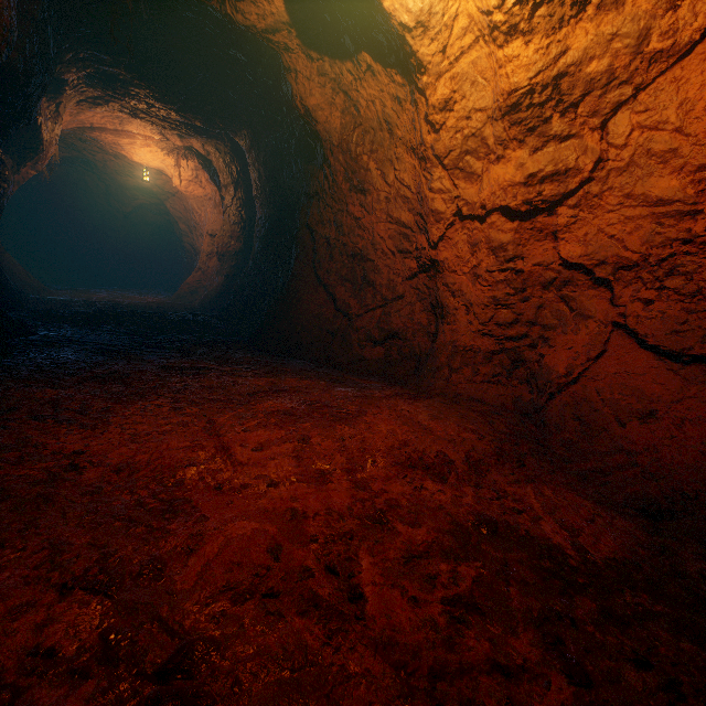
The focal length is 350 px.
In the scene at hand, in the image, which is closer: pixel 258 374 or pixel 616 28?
pixel 616 28

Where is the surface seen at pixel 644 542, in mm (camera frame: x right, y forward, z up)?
(1760, 2129, -1141)

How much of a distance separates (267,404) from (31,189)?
629 inches

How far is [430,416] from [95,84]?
30.5ft

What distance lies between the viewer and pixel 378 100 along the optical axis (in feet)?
15.6

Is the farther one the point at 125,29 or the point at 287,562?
the point at 125,29

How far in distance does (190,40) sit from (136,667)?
8202 millimetres

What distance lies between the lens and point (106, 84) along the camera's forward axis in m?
7.07

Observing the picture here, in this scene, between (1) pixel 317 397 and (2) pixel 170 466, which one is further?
(1) pixel 317 397

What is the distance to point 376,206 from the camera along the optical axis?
5438 millimetres

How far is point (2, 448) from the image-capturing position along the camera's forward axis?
2.21m

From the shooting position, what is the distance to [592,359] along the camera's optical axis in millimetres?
3307

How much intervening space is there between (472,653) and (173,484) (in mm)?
1739

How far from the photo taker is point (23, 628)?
122 cm

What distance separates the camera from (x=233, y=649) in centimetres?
125

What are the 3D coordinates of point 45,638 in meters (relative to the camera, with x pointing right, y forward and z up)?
(-1.04, 1.19, -0.96)

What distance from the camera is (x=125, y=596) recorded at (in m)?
1.39

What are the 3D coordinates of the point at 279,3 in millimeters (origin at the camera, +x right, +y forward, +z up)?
(-896, 4312, 4265)

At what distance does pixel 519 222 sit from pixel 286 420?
3.15 m

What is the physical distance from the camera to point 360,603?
4.86 ft

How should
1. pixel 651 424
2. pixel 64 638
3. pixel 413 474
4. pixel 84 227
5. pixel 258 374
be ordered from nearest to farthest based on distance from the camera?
pixel 64 638, pixel 413 474, pixel 651 424, pixel 258 374, pixel 84 227

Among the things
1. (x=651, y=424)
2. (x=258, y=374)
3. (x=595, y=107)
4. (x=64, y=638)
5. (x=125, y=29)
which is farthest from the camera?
(x=125, y=29)

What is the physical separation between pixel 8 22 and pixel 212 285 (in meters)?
7.94
